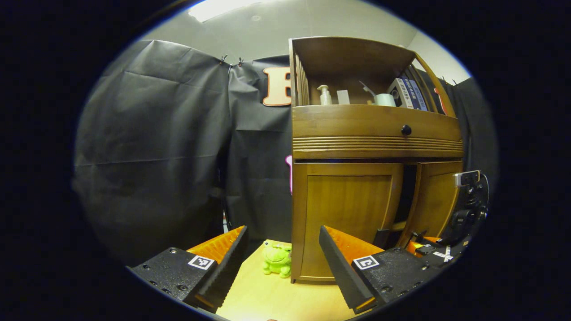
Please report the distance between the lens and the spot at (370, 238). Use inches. 10.8 in
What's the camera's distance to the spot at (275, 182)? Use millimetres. 704 mm
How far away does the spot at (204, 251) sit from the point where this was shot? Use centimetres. 7.9 cm
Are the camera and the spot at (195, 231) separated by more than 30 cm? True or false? true
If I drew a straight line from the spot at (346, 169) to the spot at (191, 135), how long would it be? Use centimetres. 54.0 cm
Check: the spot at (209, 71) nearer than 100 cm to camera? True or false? true
